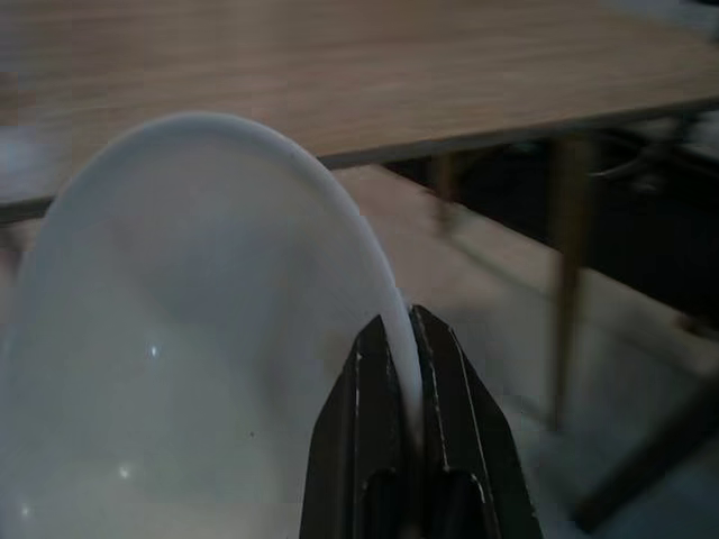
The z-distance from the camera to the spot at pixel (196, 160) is 0.123 m.
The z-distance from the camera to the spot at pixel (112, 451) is 0.144 m.
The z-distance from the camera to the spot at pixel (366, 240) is 0.090 m.
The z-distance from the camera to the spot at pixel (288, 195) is 0.110 m.
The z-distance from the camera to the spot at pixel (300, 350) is 0.119 m.
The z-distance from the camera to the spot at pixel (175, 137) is 0.122 m.
